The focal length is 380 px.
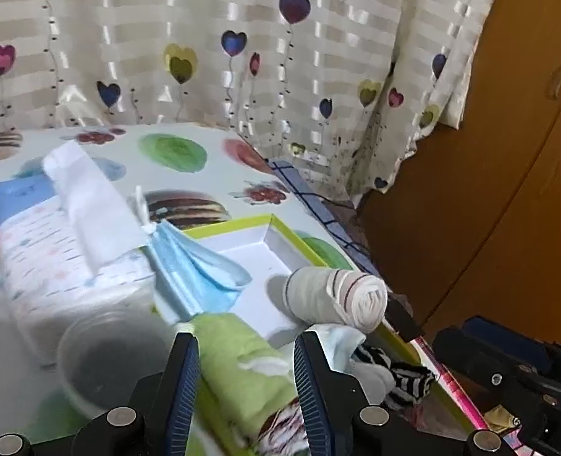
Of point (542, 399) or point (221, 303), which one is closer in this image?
point (542, 399)

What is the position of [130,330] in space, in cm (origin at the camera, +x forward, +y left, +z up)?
(18.6, 7.9, -5.4)

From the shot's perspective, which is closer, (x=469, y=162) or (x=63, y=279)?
(x=63, y=279)

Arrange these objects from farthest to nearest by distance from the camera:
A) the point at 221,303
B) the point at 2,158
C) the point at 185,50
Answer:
the point at 185,50 > the point at 2,158 > the point at 221,303

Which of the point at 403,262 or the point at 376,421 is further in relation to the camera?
the point at 403,262

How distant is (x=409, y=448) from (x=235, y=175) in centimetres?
42.3

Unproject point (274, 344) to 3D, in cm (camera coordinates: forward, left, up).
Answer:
(28.1, 0.4, -8.9)

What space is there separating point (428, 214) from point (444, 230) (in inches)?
2.61

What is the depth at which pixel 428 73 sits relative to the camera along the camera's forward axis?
2.645 ft

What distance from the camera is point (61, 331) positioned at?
184 mm

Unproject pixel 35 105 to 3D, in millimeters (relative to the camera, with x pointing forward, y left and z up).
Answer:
(501, 390, 206)

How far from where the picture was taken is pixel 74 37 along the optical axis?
484 millimetres

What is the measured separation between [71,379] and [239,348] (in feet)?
0.318

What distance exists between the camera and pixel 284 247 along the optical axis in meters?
0.360

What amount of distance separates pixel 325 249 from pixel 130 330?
0.255 m

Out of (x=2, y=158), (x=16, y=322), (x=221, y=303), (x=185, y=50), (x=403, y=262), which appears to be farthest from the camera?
(x=403, y=262)

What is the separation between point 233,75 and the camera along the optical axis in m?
0.644

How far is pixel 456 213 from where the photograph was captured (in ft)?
3.071

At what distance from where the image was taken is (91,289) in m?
0.192

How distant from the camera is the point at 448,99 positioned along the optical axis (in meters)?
0.873

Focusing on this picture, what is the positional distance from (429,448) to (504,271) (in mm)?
936

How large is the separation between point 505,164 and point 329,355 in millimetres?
820

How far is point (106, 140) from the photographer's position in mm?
449
